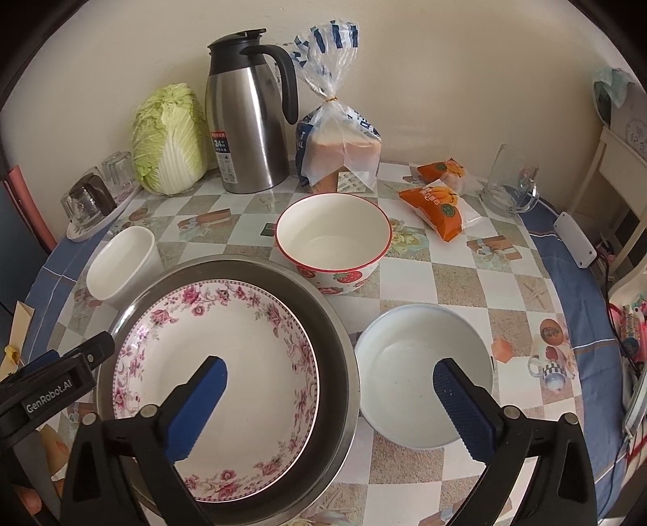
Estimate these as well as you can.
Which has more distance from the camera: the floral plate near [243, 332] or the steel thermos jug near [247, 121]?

the steel thermos jug

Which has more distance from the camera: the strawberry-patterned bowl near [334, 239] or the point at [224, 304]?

the strawberry-patterned bowl near [334, 239]

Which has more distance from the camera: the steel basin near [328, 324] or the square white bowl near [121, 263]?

the square white bowl

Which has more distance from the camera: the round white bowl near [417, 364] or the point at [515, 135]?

the point at [515, 135]

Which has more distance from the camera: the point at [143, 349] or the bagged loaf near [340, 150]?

the bagged loaf near [340, 150]

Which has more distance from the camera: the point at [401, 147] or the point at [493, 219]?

the point at [401, 147]

